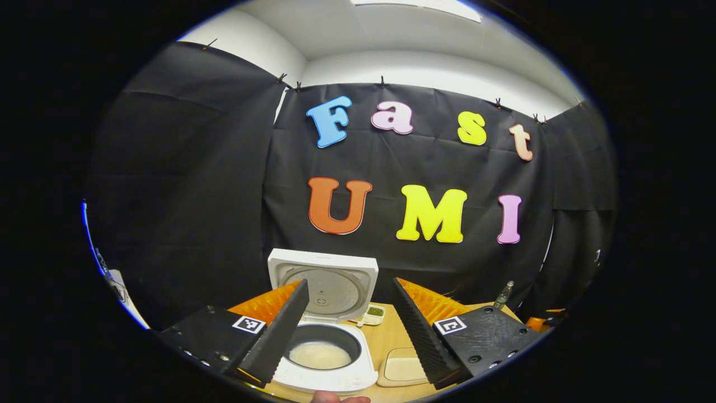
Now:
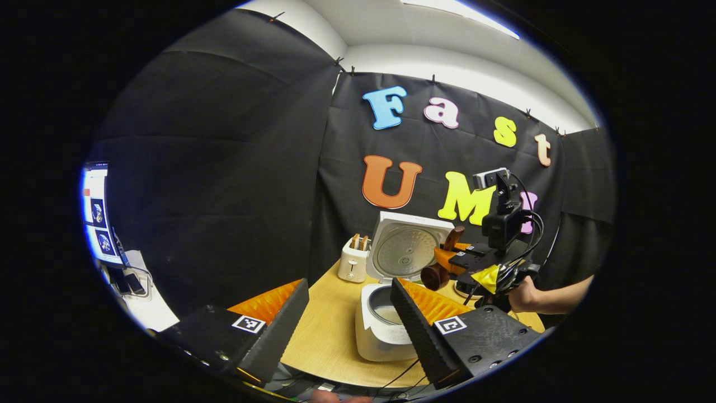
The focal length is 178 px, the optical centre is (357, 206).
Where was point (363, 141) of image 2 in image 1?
[307, 163]
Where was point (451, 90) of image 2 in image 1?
[403, 91]
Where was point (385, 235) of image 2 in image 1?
[282, 276]
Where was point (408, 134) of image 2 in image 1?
[354, 148]
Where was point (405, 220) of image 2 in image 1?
[299, 260]
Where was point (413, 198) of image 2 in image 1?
[365, 221]
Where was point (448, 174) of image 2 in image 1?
[405, 189]
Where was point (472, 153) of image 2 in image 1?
[432, 159]
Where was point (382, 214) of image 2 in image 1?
[274, 252]
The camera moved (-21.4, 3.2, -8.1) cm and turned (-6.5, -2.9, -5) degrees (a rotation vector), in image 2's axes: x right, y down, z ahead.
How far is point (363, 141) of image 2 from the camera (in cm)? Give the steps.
In image 1: (307, 163)
Lens distortion: too large to triangulate
Depth ~ 88.2 cm
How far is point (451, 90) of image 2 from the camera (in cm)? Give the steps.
In image 1: (403, 91)
Lens distortion: too large to triangulate
Depth ~ 74.3 cm
